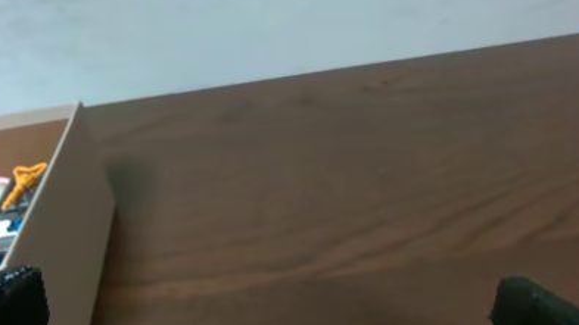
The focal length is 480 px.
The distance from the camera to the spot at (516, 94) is 20.7 inches.
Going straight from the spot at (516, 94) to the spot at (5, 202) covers 19.5 inches.
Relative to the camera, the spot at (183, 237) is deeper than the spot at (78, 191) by 2.0 inches.
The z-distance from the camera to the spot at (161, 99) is 23.4 inches.
